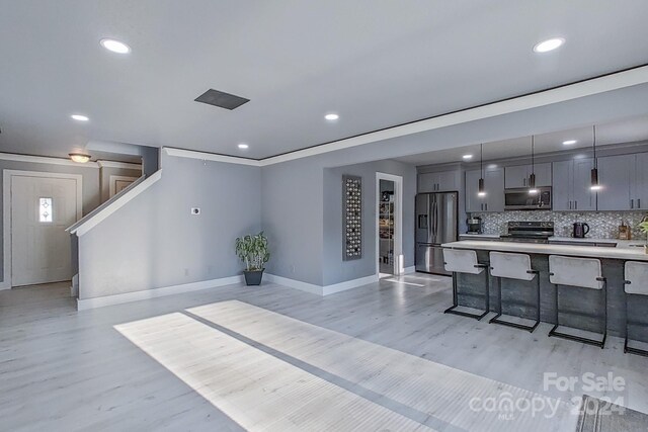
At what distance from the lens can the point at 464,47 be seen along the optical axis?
223 cm

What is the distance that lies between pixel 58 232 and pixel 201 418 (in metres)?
6.39

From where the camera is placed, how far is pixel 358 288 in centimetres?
590

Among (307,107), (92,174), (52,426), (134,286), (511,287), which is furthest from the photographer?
(92,174)

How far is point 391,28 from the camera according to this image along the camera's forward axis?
6.61 feet

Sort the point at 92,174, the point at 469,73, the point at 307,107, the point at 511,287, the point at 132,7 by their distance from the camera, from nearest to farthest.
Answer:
the point at 132,7, the point at 469,73, the point at 307,107, the point at 511,287, the point at 92,174

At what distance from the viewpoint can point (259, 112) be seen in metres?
3.62

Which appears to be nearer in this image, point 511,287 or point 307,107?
point 307,107

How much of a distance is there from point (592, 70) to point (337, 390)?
3.25m

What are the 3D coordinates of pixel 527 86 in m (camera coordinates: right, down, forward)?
(1.83, -1.17, 2.90)

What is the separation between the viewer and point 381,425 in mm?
2094

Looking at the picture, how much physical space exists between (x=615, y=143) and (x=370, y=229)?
14.3ft

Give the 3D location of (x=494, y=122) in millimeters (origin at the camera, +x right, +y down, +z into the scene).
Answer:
(1762, -962, 3334)

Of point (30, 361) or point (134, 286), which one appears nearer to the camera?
point (30, 361)

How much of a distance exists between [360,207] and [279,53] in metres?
4.10

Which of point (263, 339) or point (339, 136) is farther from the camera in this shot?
point (339, 136)

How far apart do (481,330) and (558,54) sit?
291 cm

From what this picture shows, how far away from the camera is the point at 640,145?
5.30 meters

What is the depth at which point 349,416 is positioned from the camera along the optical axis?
2199 mm

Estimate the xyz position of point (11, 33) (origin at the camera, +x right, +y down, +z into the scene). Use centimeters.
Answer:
(-197, -115, 204)

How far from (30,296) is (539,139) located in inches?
342

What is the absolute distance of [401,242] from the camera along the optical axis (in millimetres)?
7250

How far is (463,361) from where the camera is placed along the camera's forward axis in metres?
2.98
